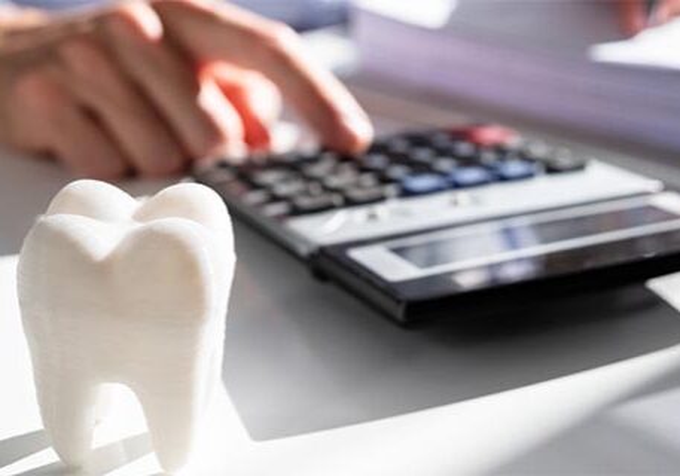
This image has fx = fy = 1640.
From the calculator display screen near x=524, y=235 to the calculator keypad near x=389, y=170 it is 3.1 in.
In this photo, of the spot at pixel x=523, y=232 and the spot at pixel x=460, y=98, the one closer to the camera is the spot at pixel x=523, y=232.
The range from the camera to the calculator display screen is 18.8 in.
